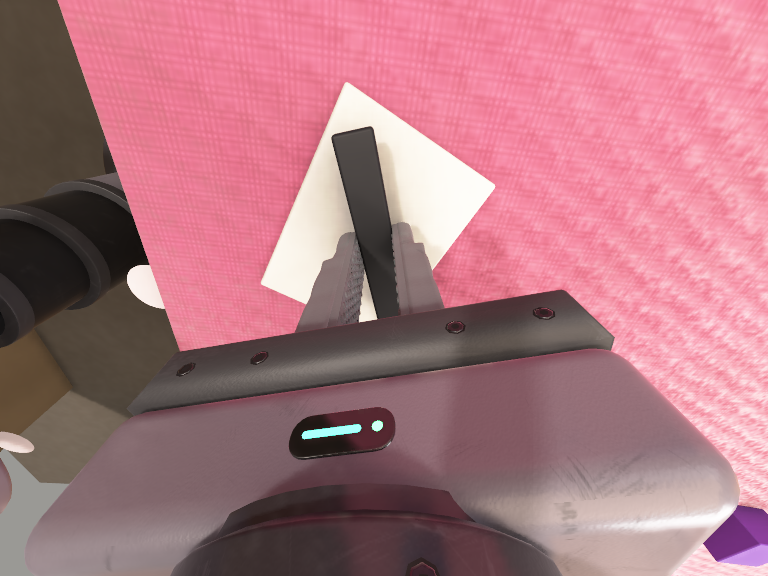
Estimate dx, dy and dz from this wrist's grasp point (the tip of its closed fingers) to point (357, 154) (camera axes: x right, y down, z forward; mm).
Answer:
(-10, -41, -37)

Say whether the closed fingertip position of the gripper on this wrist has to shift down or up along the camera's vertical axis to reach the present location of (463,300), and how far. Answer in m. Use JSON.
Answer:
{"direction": "down", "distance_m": 0.038}

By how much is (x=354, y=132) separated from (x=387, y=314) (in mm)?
114

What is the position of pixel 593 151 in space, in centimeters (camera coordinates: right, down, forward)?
(13.1, -8.6, 17.8)

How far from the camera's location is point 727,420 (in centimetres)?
32.4

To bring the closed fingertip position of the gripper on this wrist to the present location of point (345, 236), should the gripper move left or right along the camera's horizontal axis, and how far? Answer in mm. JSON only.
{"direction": "left", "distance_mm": 19}

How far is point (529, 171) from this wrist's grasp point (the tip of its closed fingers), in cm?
10.9

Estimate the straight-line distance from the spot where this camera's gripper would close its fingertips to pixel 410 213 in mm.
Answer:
33

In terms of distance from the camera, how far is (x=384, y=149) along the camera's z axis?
0.568ft

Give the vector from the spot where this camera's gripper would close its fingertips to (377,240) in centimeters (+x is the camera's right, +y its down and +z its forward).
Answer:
(0.0, -0.1, -1.2)

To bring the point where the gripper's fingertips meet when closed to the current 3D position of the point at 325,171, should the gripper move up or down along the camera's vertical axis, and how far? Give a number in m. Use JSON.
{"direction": "up", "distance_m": 0.046}

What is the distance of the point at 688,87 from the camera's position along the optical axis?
16.2 centimetres

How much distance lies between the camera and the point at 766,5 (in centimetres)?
14.4

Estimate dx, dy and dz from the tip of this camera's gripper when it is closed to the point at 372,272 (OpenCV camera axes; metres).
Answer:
(-0.003, 0.018, -0.001)

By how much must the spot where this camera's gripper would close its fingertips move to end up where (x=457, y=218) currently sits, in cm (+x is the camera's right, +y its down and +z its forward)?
(5.5, -2.0, 1.2)

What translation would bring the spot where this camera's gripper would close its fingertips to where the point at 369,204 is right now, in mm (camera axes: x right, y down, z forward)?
(-4, -19, -23)

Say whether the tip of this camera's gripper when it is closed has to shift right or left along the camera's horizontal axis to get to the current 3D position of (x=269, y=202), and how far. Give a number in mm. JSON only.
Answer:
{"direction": "left", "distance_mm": 74}

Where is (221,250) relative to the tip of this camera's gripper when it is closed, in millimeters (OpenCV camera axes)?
(-116, 0, 27)

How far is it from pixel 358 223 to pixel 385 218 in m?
0.016
